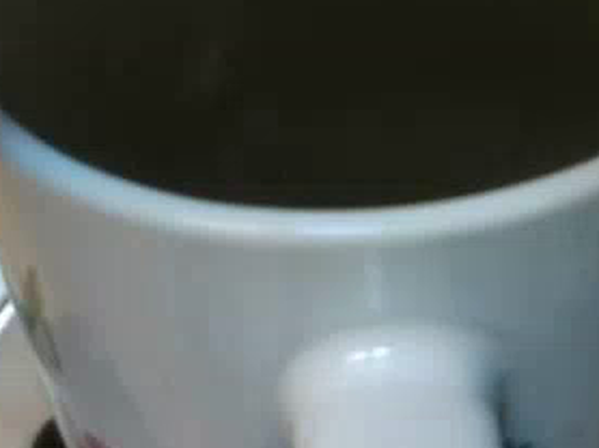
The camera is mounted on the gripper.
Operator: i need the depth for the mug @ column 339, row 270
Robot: 4.0 inches
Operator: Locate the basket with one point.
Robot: No basket in view
